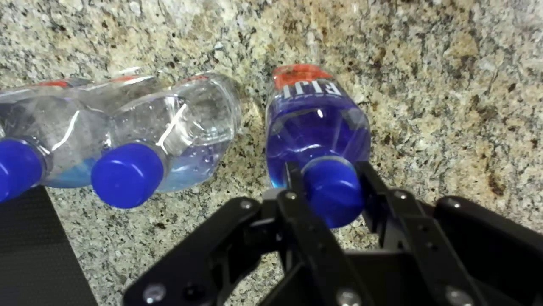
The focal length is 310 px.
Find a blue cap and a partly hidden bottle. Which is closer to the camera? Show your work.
Blue cap: pixel (127, 174), depth ≈ 15.0 cm
Partly hidden bottle: pixel (174, 126), depth ≈ 18.4 cm
Compare the depths: 15.0 < 18.4
Answer: blue cap
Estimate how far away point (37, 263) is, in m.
0.43
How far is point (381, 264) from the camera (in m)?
0.09
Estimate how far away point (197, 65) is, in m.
0.31
